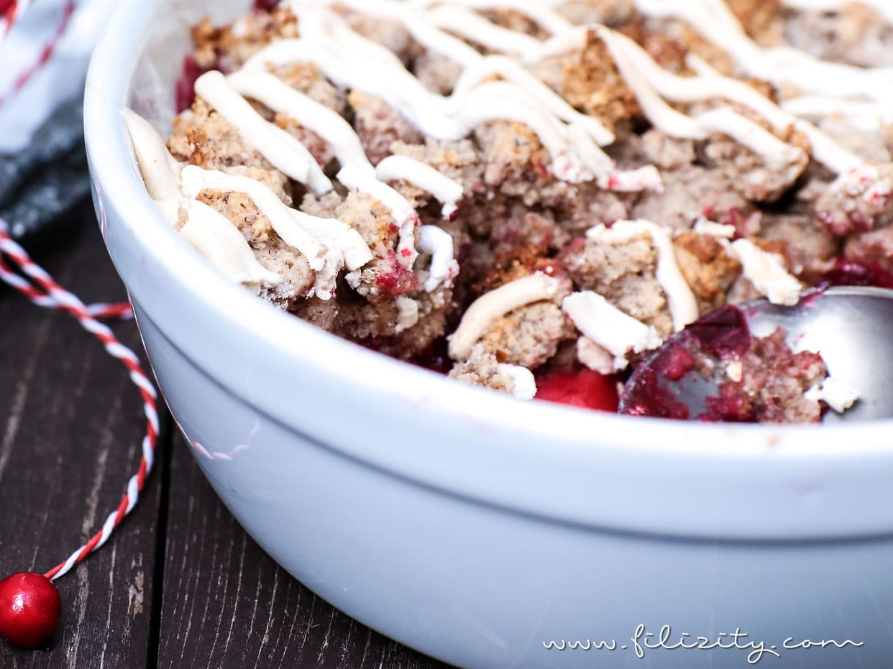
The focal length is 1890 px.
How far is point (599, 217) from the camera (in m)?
0.37
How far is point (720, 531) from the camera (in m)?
0.29
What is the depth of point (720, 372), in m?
0.35
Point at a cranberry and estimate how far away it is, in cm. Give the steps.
Pixel: (578, 389)
Endpoints: (536, 384), (615, 394)
Apparent size = √((615 − 536)² + (394 − 384)²) = 80 px
True size ≈ 1.5 cm
Distance = focal length × true size ÷ apparent size = 1890 × 1.5 ÷ 80 = 35.4 cm
